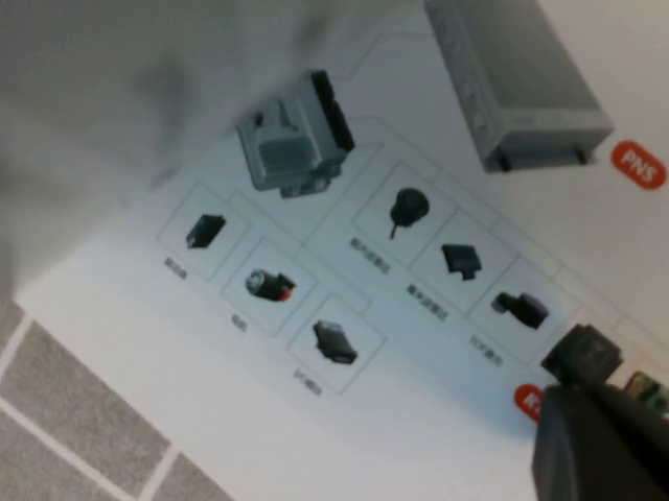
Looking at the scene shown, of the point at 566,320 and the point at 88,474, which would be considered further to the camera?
the point at 88,474

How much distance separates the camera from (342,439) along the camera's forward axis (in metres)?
0.14

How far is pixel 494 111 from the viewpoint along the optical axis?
0.13 metres

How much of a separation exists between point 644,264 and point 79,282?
0.12 m

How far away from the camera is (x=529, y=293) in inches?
5.01

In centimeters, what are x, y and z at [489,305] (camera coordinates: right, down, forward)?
(3.2, 0.8, 12.9)

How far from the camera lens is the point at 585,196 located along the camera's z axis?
12.4 centimetres

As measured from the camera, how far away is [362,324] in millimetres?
134

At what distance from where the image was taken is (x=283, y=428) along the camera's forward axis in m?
0.14

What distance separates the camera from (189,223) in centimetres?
13.9

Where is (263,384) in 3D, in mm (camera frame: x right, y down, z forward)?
(-15, 27, 139)

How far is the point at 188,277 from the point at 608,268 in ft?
0.29

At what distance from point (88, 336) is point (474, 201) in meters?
0.09

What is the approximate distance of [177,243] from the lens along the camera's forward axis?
14.0 centimetres

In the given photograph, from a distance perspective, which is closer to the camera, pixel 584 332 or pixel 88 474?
pixel 584 332

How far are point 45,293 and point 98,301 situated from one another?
0.01 metres

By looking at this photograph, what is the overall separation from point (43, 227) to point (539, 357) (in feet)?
0.37

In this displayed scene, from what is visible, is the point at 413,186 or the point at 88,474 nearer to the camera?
the point at 413,186

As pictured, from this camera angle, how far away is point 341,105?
13.1cm

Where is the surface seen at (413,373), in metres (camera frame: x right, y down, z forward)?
(0.017, 0.023, 0.133)
